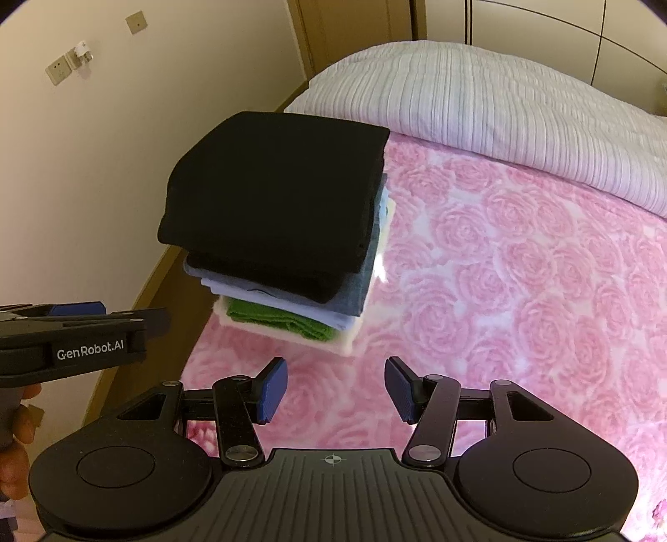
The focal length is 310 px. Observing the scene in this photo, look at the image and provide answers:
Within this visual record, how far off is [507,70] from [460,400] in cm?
101.3

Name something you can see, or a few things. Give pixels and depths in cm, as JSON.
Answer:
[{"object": "striped white duvet", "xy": [500, 92], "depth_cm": 59.8}, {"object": "pink rose blanket", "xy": [521, 271], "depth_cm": 51.3}]

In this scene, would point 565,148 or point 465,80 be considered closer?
point 565,148

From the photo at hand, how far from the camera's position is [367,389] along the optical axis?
0.44 meters

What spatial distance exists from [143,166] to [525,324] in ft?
4.72

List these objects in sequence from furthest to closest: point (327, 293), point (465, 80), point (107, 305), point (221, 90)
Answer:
point (221, 90), point (107, 305), point (465, 80), point (327, 293)

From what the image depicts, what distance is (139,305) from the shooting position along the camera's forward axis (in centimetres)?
129.1

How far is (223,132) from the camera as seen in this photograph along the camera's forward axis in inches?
14.97

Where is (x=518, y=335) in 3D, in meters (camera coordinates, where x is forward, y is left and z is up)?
(0.453, -0.312, -0.077)

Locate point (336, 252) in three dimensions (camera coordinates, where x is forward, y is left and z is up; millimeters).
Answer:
(278, -4, 33)

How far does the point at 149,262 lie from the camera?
51.09 inches

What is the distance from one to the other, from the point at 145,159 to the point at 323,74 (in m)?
0.83

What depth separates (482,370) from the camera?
43.3cm

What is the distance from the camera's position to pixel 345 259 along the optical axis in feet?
0.91

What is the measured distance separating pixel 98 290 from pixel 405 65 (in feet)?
4.56

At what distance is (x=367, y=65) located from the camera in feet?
2.47

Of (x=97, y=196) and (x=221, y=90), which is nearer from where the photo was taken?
(x=97, y=196)

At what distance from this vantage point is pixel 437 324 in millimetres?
485
